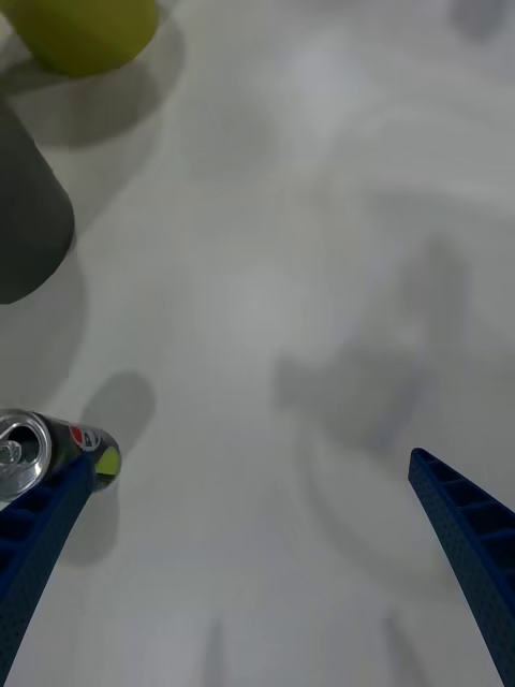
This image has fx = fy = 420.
Between the spot at pixel 313,608 and the spot at pixel 54,227, how far is it? Use metres.
approx. 0.366 meters

Give me the depth of the spot at pixel 62,275. Use metres.
approx. 0.385 meters

What depth does the camera see the spot at pixel 313,608 at? Use metres.
approx. 0.293 meters

Tell me whether the spot at pixel 329,618 is closer to the camera than the spot at pixel 54,227.
yes

